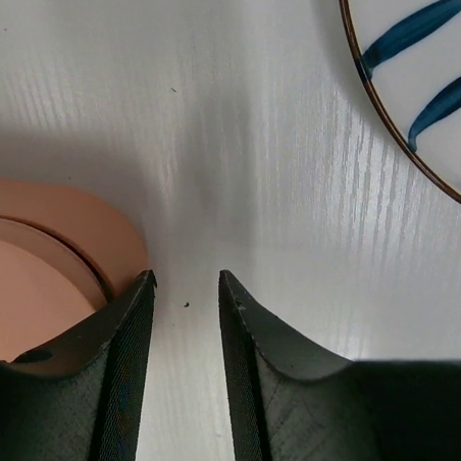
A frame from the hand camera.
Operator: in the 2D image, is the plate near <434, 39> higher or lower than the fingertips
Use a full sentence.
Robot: In the 2D image, the plate near <434, 39> appears higher than the fingertips.
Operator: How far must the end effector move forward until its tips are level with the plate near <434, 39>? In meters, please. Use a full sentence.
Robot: For the fingertips to be even with the plate near <434, 39>, the arm must advance 0.038 meters.
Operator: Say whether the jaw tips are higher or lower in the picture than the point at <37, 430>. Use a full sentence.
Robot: The jaw tips are higher in the picture.
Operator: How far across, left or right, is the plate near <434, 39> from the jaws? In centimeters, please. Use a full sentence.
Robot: Compared with the fingertips, the plate near <434, 39> sits off to the side by 7.6 centimeters to the right.
